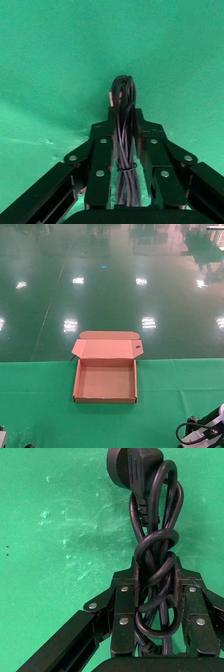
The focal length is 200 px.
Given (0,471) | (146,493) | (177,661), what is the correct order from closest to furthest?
(177,661)
(146,493)
(0,471)

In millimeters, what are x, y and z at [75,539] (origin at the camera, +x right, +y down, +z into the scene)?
(-33, -19, 192)

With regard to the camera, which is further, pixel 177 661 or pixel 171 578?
pixel 171 578

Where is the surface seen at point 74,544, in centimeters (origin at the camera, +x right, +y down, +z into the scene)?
(-3.4, -1.5, 19.4)

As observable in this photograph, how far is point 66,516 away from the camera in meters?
0.187

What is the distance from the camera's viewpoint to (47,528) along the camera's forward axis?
0.638ft

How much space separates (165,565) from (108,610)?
5.3 centimetres

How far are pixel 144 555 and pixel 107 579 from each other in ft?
0.230

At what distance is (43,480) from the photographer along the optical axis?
18.0 cm

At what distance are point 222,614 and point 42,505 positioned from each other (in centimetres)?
16.7

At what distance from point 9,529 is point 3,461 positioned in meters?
0.057

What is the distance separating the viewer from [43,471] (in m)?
0.178

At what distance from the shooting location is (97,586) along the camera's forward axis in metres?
0.206

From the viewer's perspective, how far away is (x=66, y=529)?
191 mm

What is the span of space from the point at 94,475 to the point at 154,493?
6.5 cm

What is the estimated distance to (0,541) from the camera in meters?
0.208

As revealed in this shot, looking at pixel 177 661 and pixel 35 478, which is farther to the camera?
pixel 35 478

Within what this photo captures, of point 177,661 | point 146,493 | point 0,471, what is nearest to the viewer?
point 177,661

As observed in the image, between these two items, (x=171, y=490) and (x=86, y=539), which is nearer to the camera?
(x=171, y=490)

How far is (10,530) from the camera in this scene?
0.664ft

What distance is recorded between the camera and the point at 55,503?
0.607 ft

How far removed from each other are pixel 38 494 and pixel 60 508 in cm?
2.1

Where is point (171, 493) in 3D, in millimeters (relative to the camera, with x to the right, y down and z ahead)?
(43, -48, 138)
